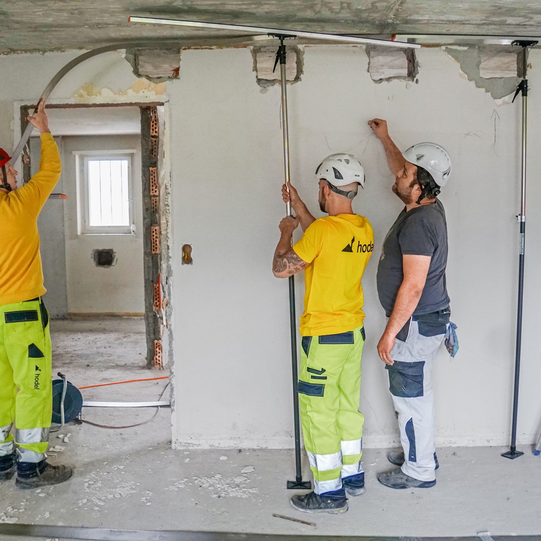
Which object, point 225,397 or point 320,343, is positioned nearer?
point 320,343

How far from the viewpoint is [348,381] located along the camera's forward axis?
7.61ft

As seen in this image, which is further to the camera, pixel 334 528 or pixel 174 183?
pixel 174 183

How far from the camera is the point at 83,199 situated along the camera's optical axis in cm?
706

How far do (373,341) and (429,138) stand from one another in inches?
45.1

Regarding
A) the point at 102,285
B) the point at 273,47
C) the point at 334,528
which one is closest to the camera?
the point at 334,528

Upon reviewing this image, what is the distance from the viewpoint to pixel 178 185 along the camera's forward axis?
8.82 feet

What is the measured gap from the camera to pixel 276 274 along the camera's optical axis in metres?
2.22

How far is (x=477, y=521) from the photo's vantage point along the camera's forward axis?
83.8 inches

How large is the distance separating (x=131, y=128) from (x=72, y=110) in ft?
3.86

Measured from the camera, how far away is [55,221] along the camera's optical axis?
6.95m

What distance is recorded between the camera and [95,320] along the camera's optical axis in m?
6.88

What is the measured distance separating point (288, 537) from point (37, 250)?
174 centimetres

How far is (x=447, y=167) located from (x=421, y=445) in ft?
4.35

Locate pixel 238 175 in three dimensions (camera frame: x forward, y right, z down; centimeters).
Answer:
(268, -17, -51)

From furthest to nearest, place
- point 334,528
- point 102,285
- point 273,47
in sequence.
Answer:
1. point 102,285
2. point 273,47
3. point 334,528

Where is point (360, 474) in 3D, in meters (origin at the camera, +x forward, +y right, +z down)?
(2.36, 0.43, 0.97)

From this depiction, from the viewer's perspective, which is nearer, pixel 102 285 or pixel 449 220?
pixel 449 220

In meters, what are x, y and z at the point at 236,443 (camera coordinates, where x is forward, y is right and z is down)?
(2.82, -0.19, 0.99)

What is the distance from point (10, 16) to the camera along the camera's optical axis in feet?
7.34

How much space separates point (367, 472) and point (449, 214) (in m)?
1.45

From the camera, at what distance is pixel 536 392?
2.81 meters

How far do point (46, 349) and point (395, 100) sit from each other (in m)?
2.20
